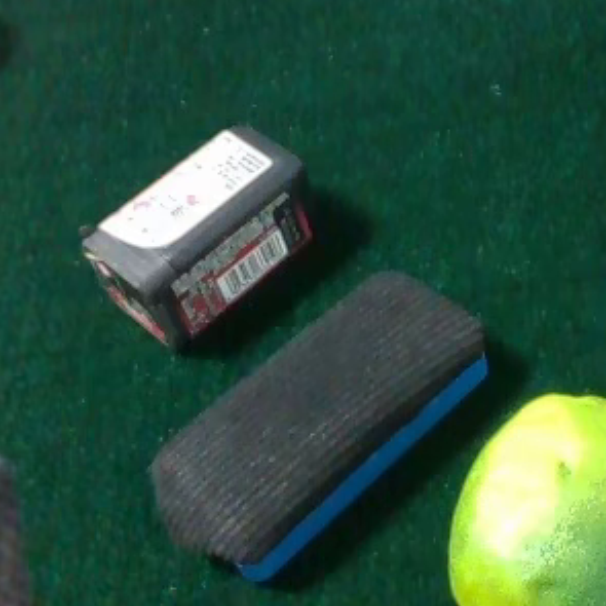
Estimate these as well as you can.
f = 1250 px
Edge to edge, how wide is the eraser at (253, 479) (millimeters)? Approximately 55 mm
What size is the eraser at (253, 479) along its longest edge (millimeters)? Approximately 119 mm
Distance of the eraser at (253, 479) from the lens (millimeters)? Approximately 399 mm
